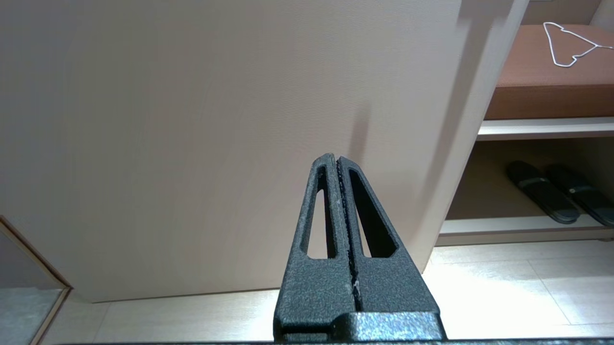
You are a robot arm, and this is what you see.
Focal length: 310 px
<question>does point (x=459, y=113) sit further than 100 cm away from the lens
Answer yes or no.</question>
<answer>No.</answer>
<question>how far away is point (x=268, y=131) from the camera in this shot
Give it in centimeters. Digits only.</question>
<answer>55.0</answer>
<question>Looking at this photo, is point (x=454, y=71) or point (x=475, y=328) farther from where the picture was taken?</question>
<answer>point (x=475, y=328)</answer>
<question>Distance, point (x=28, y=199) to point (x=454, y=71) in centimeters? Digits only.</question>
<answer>82.3</answer>
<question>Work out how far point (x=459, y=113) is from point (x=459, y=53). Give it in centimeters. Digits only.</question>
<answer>11.4</answer>
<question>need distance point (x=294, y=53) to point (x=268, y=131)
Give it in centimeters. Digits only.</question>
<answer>14.2</answer>
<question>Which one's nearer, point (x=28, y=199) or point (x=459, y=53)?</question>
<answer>point (x=459, y=53)</answer>
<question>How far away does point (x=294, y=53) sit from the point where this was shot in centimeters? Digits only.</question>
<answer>46.7</answer>
